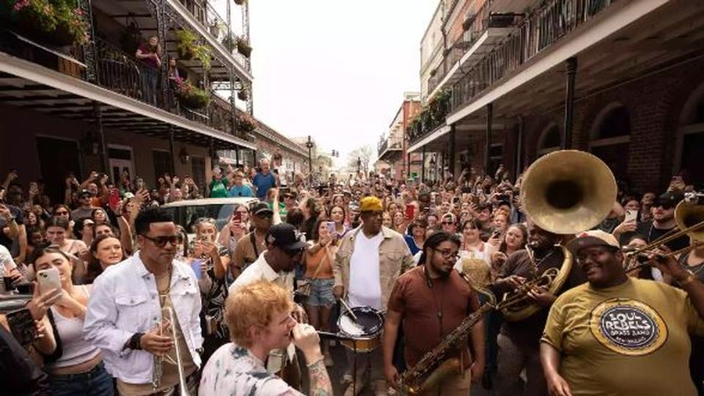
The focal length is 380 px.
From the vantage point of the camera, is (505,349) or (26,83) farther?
(26,83)

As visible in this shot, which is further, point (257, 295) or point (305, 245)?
point (305, 245)

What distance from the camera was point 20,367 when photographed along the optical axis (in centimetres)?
174

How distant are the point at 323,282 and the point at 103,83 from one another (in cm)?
846

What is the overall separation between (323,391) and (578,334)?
1.59 m

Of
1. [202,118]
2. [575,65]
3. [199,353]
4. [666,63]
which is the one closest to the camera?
[199,353]

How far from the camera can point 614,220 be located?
511 cm

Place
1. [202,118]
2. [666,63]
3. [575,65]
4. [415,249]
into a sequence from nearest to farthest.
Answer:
[415,249] → [575,65] → [666,63] → [202,118]

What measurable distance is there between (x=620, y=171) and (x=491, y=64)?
4139 millimetres

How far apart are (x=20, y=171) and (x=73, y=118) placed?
2440 millimetres

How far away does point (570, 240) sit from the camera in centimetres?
295

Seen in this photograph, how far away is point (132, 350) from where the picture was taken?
7.43 ft

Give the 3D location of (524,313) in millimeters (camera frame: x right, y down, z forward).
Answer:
(1285, 859, 2801)

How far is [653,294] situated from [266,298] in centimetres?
226

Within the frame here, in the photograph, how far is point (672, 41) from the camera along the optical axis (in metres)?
5.74

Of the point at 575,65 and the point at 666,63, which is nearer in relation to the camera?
the point at 575,65

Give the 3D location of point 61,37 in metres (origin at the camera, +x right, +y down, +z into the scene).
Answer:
(-5.03, -2.78, 6.54)

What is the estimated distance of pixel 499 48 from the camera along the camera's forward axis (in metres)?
9.73

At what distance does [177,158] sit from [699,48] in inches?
689

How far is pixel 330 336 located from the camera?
2129 millimetres

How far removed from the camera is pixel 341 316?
10.7ft

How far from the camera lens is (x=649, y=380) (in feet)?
6.82

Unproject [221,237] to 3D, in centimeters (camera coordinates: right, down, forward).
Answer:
(-175, 53, 505)
